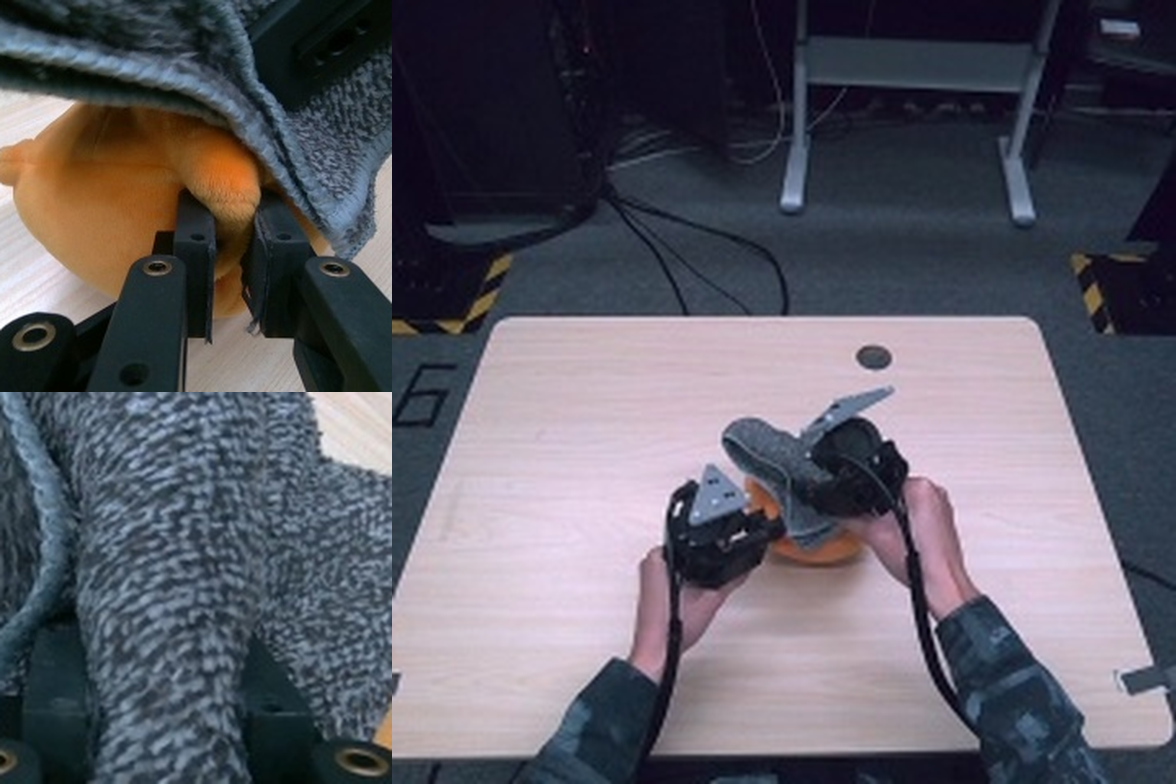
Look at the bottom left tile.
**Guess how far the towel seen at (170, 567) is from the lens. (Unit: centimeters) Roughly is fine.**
8 centimeters

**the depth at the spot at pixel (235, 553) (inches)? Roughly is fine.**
3 inches

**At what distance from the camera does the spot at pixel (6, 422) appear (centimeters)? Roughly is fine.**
9 centimeters

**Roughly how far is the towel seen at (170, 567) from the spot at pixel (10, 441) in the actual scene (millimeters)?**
32 millimeters

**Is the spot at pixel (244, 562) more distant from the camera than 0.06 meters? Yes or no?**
yes

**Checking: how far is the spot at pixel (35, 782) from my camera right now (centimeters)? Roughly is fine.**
6 centimeters

